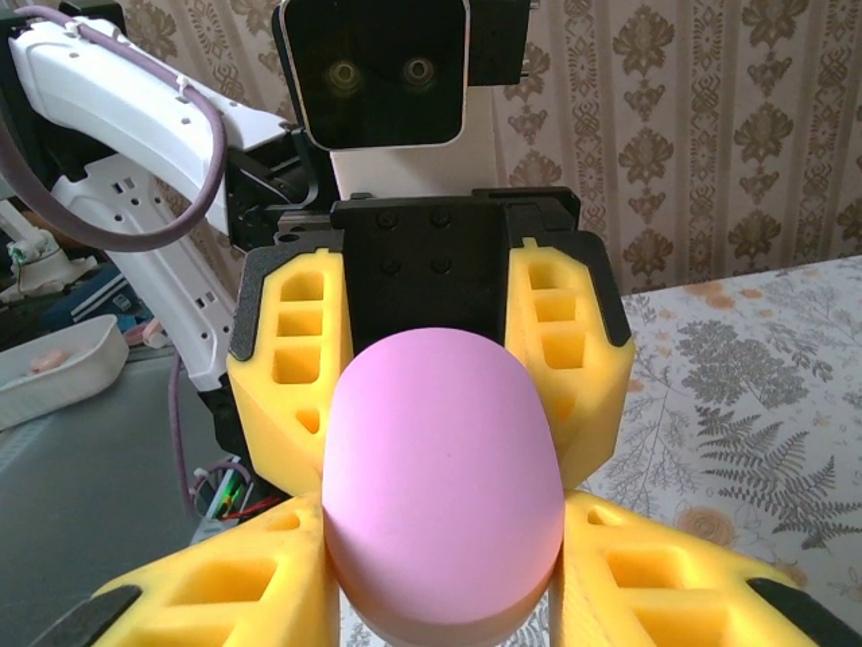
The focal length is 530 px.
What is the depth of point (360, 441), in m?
0.087
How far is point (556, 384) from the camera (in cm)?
11.5
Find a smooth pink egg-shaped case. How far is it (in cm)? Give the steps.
Position in the image: (445, 485)
Edge pixels: (323, 487), (562, 487)
Size in pixels = 562 - 323 = 239 px
Physical size ≈ 3.8 cm
Distance = focal length × physical size / size in pixels = 530 × 3.8 / 239 = 8.4 cm
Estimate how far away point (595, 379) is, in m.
0.115
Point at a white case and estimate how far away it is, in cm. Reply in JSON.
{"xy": [70, 384], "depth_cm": 74.1}
